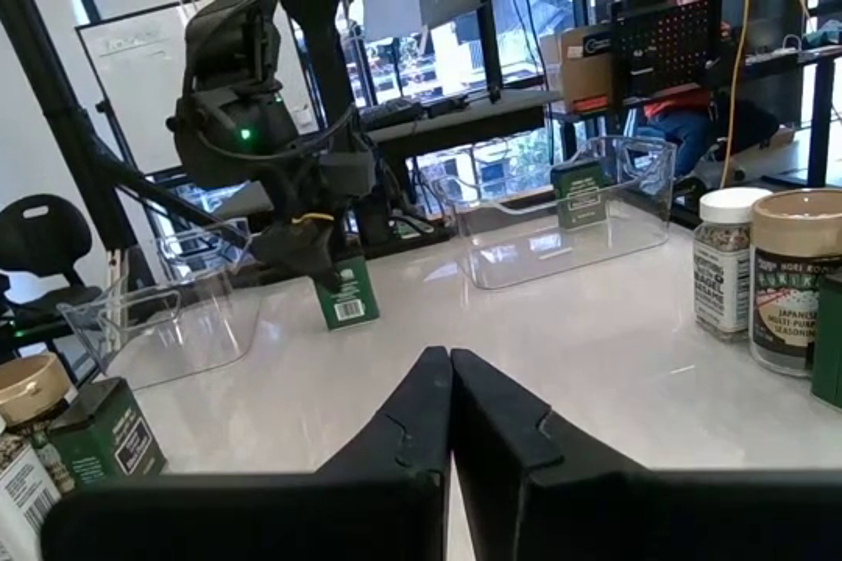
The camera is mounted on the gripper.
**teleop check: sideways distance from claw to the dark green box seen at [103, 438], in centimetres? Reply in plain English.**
In the left-right direction, the dark green box seen at [103, 438] is displaced from the claw by 20.1 cm left.

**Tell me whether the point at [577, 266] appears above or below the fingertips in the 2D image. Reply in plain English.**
The point at [577, 266] appears above the fingertips in the 2D image.

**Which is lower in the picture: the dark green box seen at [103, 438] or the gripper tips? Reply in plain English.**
In the picture, the dark green box seen at [103, 438] appears lower than the gripper tips.

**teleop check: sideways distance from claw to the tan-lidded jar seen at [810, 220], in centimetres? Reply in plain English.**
In the left-right direction, the tan-lidded jar seen at [810, 220] is displaced from the claw by 22.3 cm right.

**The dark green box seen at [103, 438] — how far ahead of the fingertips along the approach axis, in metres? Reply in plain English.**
The gripper's remaining advance to be level with the dark green box seen at [103, 438] is 0.169 m.

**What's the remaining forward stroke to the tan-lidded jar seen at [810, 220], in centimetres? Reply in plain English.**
The along-axis distance from the fingertips to the tan-lidded jar seen at [810, 220] works out to 18.4 cm.

